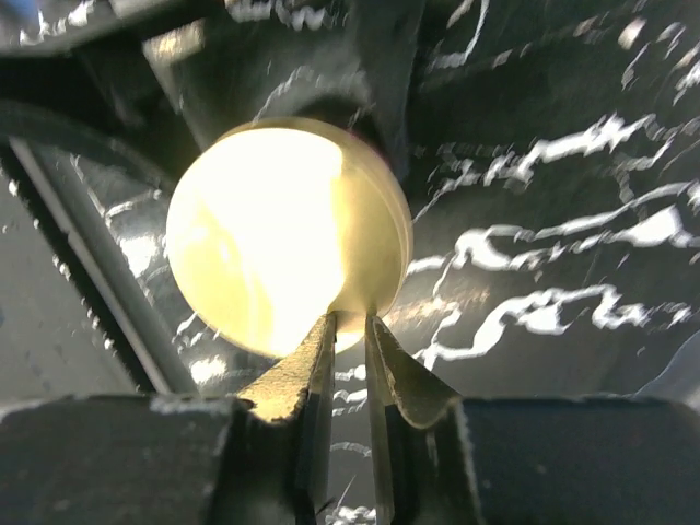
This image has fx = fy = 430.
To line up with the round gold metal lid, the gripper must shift left.
